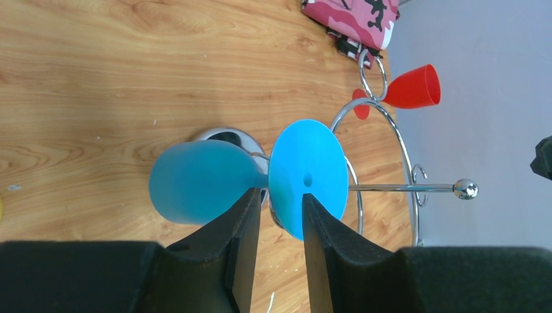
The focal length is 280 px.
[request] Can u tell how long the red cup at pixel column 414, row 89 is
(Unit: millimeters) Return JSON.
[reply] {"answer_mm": 106}
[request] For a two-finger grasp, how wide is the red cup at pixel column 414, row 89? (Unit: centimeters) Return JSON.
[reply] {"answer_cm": 7.4}
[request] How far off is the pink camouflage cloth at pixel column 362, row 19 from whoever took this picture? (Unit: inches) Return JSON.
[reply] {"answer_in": 23.2}
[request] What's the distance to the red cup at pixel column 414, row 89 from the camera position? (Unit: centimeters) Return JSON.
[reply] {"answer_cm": 55.5}
